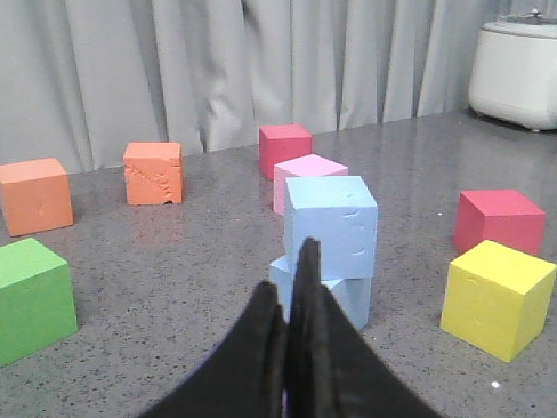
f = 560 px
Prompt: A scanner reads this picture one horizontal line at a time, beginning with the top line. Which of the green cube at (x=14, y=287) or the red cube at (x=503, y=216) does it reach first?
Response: the red cube

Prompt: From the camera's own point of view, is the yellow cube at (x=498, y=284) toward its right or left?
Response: right

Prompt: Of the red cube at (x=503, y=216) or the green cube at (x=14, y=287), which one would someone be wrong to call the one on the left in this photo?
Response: the red cube

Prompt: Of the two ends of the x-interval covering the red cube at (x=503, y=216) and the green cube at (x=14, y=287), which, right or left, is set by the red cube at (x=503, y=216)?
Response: right

